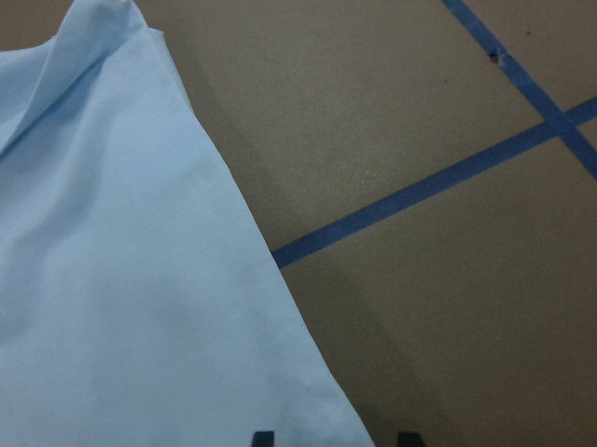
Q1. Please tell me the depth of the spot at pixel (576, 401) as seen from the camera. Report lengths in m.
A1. approx. 0.171 metres

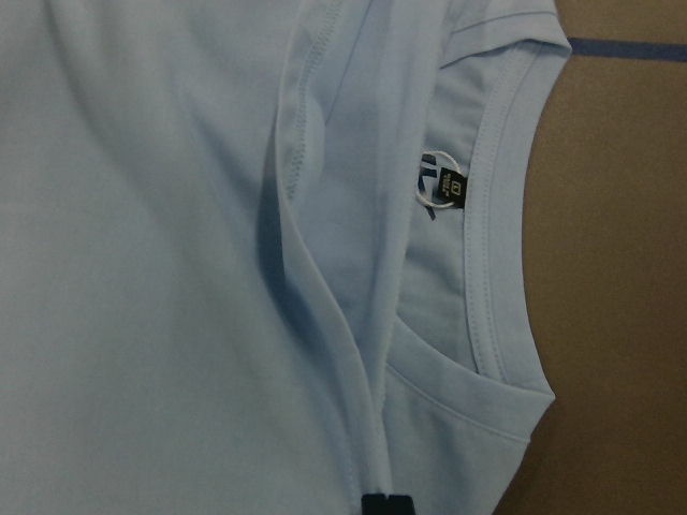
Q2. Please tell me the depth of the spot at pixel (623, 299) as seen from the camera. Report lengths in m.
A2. approx. 0.200 metres

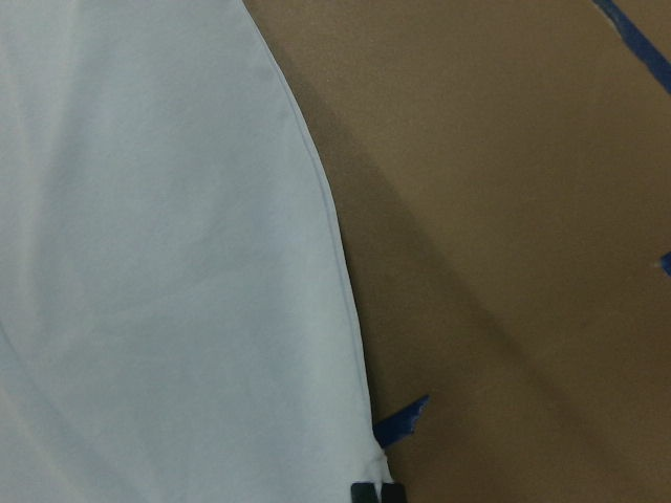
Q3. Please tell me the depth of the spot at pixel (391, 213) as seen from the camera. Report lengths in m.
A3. approx. 0.238 metres

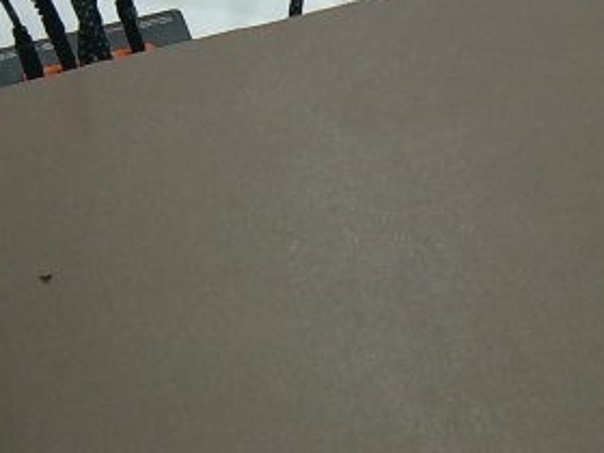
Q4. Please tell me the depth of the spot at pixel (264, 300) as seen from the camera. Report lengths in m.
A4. approx. 0.291 metres

